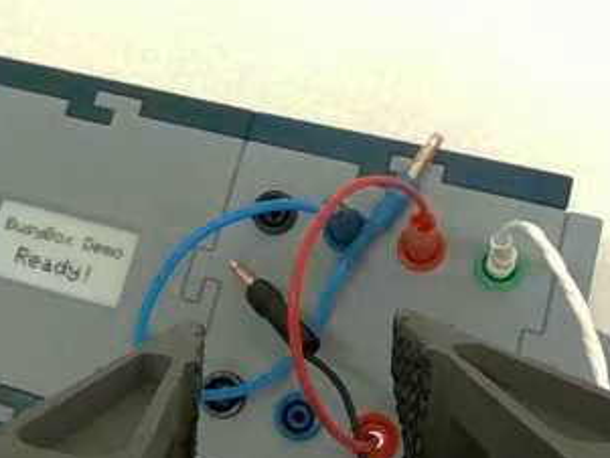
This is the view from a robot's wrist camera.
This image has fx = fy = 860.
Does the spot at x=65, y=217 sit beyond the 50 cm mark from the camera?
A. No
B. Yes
A

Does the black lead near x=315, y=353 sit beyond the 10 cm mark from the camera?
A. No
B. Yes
B

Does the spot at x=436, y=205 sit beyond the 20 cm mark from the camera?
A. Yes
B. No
A

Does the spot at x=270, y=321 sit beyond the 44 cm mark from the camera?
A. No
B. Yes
A

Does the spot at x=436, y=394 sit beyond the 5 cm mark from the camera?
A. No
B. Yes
B

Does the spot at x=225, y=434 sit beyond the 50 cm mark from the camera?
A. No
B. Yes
A

